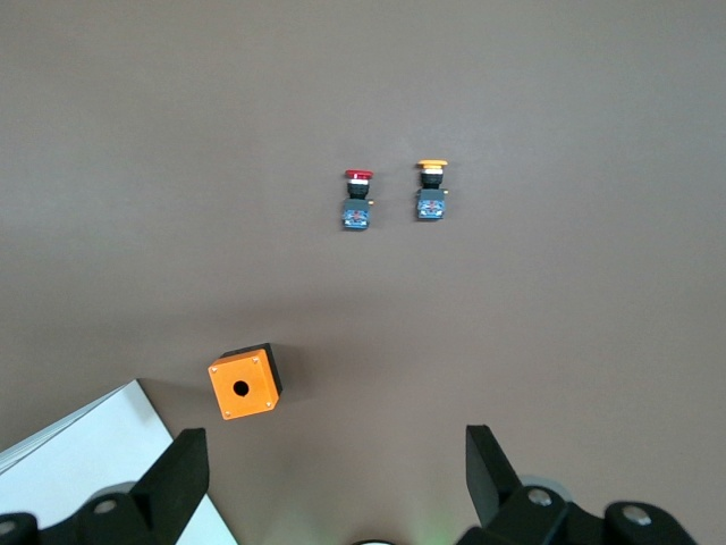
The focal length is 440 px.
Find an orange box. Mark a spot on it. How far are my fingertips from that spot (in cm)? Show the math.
Where the fingertips would meet: at (336, 434), depth ≈ 16.4 cm
Orange box: at (245, 379), depth ≈ 58.5 cm
Forward = object depth - fingertip depth = 58.5 - 16.4 = 42.1 cm
Right of the fingertips ≈ -14.9 cm
Down from the fingertips ≈ 8.1 cm
Total distance = sqrt(forward^2 + right^2 + down^2) = sqrt(42.1^2 + (-14.9)^2 + 8.1^2) = 45.4 cm
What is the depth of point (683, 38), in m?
0.568
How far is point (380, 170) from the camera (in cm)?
60.2
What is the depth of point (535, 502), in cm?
10.2
